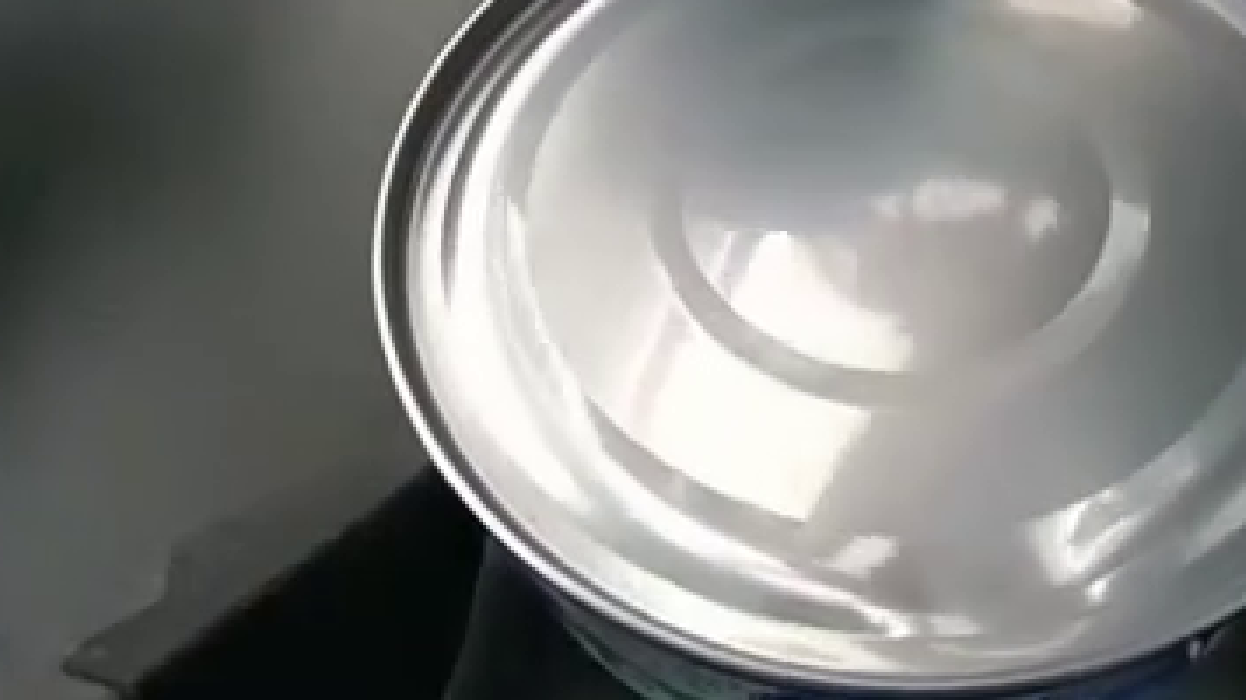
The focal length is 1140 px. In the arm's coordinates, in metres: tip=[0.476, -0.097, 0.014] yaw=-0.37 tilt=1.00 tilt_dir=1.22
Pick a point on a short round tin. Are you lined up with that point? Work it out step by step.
Short round tin: pixel (915, 299)
Where the gripper would land if lowered vertically: (902, 453)
Gap right in the picture ~ 0.001 m
Gap up in the picture ~ 0.007 m
Picture right, in the arm's axes = (cos(yaw), sin(yaw)) = (cos(-0.37), sin(-0.37)) = (0.932, -0.362)
Picture up, in the arm's axes = (-sin(yaw), cos(yaw)) = (0.362, 0.932)
Move = gap right * picture right + gap up * picture up = 0.001 * (0.932, -0.362) + 0.007 * (0.362, 0.932) = (0.003, 0.006) m
Goal = tip + move = (0.476, -0.097) + (0.003, 0.006) = (0.479, -0.091) m
Length of the move = sqrt(0.003**2 + 0.006**2) = 0.007 m
Lined up (within 0.02 m)? 0.007 < 0.02, so yes
